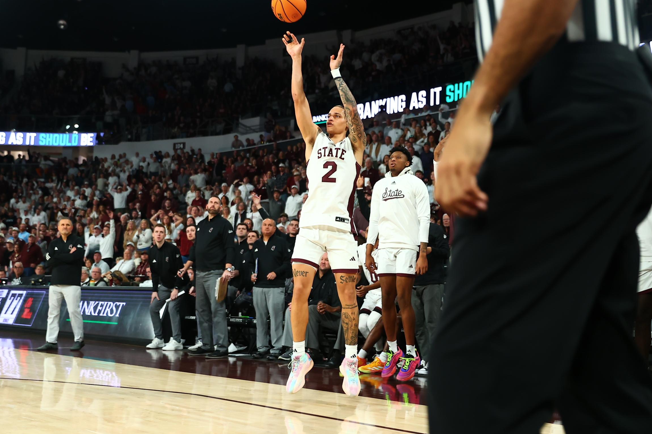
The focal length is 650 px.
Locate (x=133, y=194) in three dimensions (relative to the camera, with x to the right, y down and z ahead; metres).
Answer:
(-6.75, -0.79, 22.71)

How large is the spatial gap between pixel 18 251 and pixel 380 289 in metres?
14.3

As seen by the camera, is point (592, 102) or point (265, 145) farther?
point (265, 145)

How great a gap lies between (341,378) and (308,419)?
280cm

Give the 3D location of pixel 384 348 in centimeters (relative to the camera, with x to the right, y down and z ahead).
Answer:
(75, 168, 832)

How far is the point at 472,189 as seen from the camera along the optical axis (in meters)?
1.19

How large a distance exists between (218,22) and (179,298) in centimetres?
2101

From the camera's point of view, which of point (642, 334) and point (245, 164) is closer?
point (642, 334)

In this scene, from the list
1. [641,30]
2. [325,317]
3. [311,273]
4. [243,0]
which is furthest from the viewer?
[243,0]

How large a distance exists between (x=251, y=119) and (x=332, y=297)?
17.5 m

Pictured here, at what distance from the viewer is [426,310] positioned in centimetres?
807

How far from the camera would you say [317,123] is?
22750mm

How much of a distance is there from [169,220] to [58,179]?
13906mm

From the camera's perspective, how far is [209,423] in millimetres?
4409

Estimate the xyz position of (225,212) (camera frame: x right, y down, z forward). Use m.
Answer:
(-2.43, -0.12, 15.67)

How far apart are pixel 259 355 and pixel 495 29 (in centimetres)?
904

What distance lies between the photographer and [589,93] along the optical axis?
122 cm

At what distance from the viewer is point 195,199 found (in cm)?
1854

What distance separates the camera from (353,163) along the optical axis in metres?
6.36

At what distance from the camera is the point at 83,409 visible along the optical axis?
4.84 meters

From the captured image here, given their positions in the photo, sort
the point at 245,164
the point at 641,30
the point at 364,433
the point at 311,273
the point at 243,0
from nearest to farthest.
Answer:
1. the point at 364,433
2. the point at 311,273
3. the point at 641,30
4. the point at 245,164
5. the point at 243,0

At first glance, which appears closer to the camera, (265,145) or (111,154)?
(265,145)

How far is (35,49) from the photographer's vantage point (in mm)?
33902
